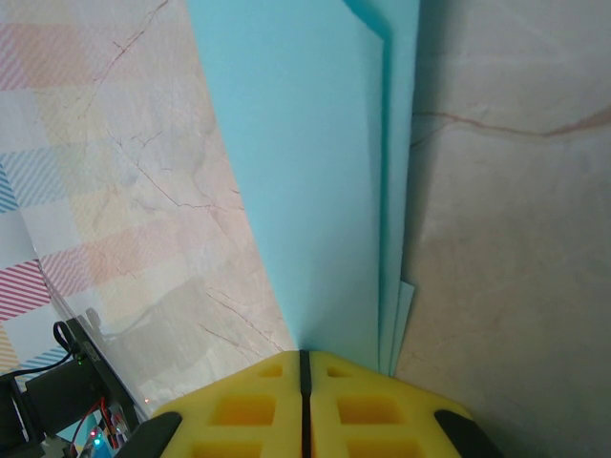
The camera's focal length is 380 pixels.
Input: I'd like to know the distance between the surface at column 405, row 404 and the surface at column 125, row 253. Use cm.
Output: 16.8 centimeters
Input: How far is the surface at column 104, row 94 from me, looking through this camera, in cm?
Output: 14.2 centimeters
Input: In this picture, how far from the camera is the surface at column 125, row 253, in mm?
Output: 191 millimeters
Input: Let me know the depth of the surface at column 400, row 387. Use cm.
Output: 7.0 centimeters
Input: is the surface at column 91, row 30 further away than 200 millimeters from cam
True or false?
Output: false
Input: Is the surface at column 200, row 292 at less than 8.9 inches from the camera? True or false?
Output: true
